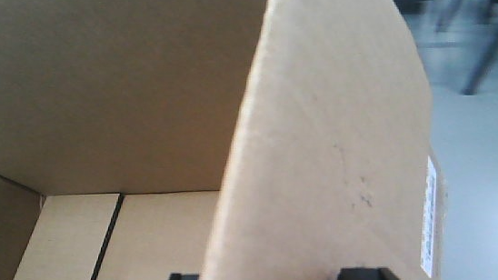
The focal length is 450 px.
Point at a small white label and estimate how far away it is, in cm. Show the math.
Position in the image: (428, 243)
Edges: (426, 273), (431, 162)
Size in pixels = √((431 − 426)² + (273 − 162)²) = 111 px
Physical size ≈ 5.9 cm
Depth = focal length × physical size ÷ size in pixels = 450 × 5.9 ÷ 111 = 23.9 cm
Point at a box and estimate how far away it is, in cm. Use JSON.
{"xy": [139, 141], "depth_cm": 29.8}
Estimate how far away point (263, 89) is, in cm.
9.8
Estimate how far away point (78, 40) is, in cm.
18.9
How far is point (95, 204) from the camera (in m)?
0.400
